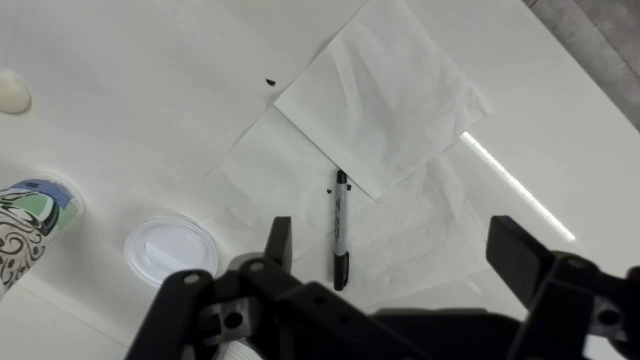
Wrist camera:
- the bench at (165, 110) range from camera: 321 millimetres
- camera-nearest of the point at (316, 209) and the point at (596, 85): the point at (596, 85)
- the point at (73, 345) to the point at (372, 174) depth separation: 197 millimetres
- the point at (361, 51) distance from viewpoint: 277 millimetres
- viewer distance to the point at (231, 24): 280 millimetres
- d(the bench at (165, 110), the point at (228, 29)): 93 millimetres
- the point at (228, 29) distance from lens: 282 millimetres
